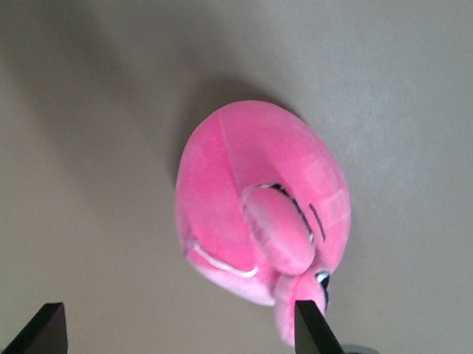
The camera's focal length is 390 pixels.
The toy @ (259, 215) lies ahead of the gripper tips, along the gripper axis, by 75 millimeters.
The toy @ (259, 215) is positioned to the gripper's right.
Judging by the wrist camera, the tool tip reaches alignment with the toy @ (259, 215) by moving up.
